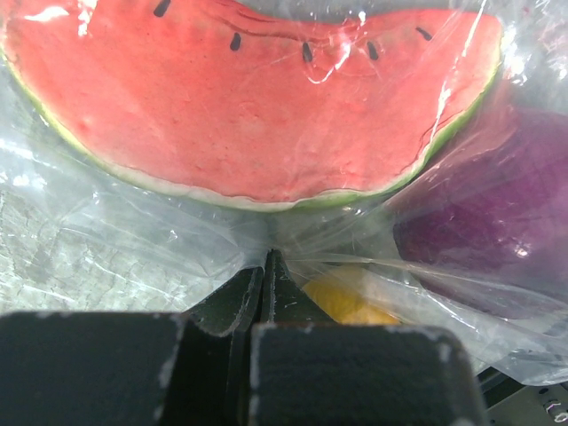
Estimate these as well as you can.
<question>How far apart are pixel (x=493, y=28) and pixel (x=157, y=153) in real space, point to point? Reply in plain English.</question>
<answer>The 3D distance between pixel (x=493, y=28) and pixel (x=157, y=153) comes to 117 mm.</answer>
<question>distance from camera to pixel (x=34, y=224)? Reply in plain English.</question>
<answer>The range from the camera to pixel (x=34, y=224) is 138 mm.</answer>
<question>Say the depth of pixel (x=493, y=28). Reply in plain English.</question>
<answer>The distance from the camera to pixel (x=493, y=28) is 115 mm.</answer>
